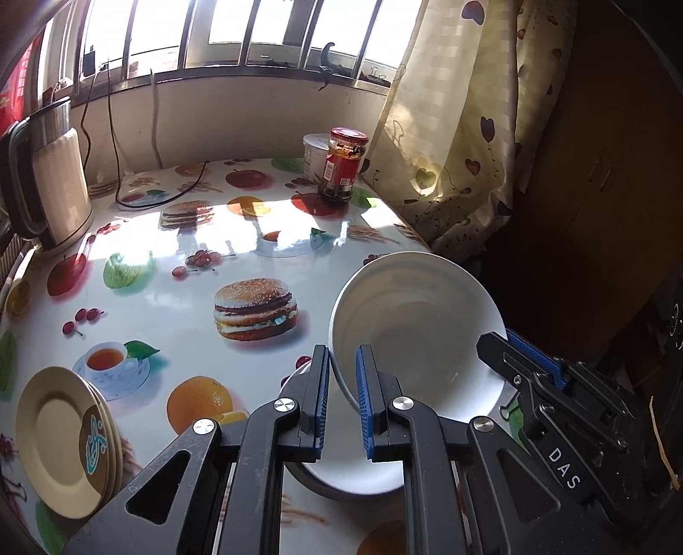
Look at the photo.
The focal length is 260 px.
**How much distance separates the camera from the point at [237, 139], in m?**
0.512

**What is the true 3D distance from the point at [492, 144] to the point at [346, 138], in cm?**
36.8

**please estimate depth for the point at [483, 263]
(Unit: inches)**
35.7

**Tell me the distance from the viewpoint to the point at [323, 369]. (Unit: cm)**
10.1

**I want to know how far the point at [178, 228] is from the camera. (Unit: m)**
0.329

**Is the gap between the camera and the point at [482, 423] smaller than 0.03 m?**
No.

